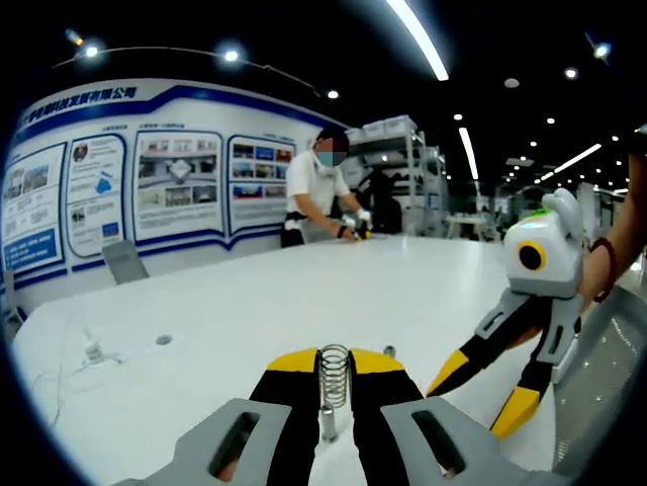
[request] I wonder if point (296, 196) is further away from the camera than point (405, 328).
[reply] Yep.
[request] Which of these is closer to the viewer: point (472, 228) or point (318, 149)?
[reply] point (318, 149)
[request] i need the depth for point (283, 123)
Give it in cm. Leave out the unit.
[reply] 241
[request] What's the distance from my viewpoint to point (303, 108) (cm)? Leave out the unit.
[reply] 262
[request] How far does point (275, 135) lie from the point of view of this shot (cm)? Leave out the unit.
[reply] 235
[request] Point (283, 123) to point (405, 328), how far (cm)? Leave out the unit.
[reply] 281
